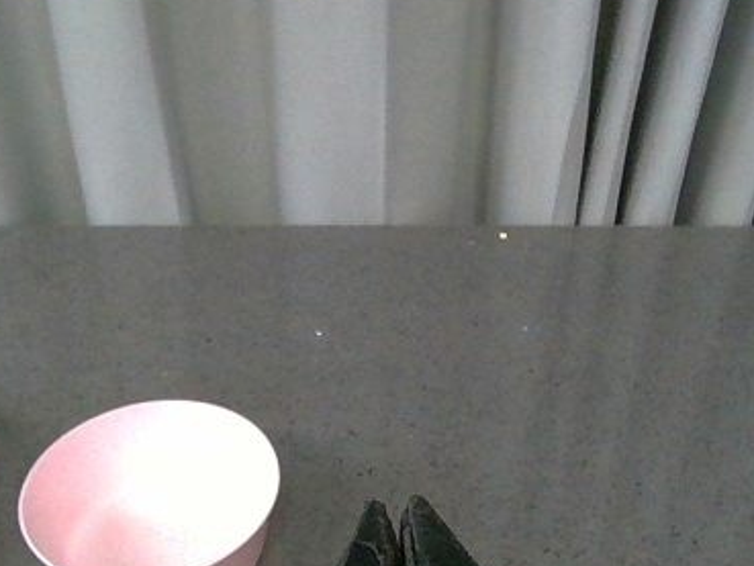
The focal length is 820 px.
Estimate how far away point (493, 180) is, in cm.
69.9
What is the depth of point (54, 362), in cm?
54.1
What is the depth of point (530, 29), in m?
0.61
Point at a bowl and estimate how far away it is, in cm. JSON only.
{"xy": [148, 503], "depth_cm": 42.4}
